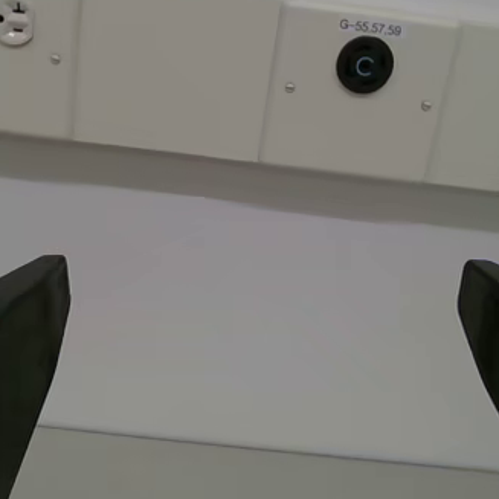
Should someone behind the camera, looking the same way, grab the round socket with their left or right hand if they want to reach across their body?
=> Left
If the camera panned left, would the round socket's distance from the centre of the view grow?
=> Yes
